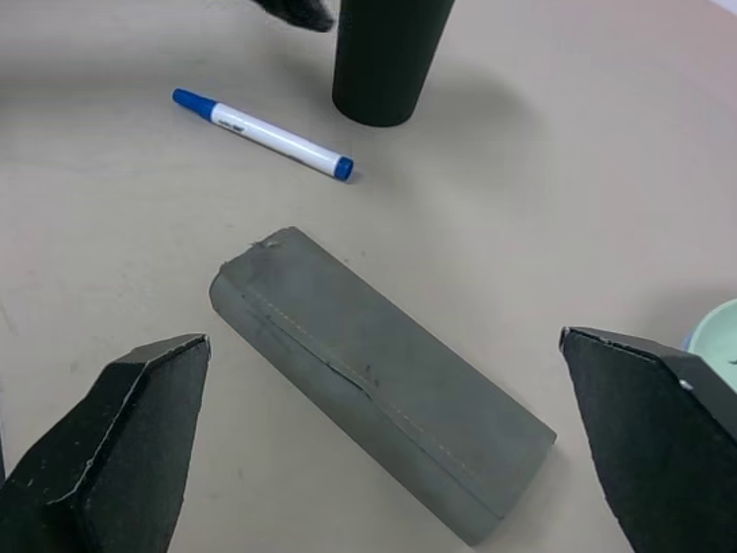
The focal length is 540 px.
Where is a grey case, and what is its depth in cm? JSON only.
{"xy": [461, 445], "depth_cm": 20.3}
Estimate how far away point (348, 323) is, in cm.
22.9
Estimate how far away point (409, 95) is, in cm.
33.6
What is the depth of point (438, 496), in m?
0.198
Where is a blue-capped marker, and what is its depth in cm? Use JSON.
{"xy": [232, 119], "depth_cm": 32.0}
